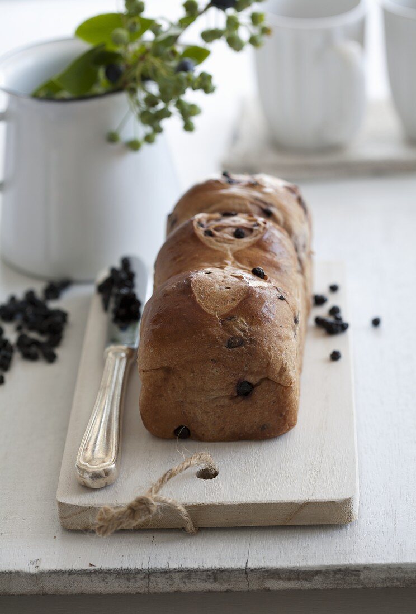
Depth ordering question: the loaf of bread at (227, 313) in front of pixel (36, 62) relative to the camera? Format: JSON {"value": true}
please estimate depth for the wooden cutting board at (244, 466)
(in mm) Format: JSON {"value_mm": 710}
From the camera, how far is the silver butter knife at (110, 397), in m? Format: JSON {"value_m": 0.754}
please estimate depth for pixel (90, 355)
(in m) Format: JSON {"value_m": 0.824}
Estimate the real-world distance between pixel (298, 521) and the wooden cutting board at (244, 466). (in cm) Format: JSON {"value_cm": 4.8}
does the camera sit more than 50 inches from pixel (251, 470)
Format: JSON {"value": false}
